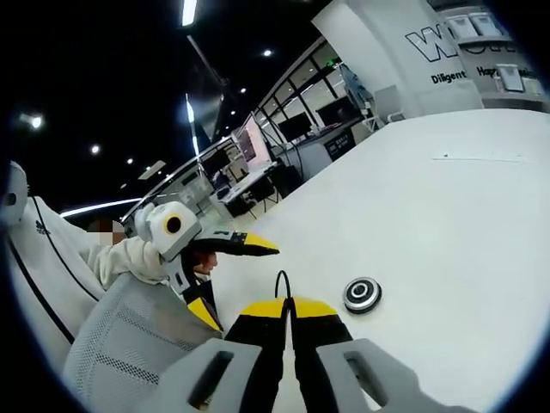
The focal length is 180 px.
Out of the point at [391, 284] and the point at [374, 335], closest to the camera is the point at [374, 335].
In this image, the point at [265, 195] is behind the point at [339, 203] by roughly 3.299 m.
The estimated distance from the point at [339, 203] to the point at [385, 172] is 0.155 m.
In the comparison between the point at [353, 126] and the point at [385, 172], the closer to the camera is the point at [385, 172].
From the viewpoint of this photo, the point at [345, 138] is 2.103 m away.
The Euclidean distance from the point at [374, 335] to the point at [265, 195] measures 3.632 m.
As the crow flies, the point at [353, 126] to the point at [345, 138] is 0.207 m.
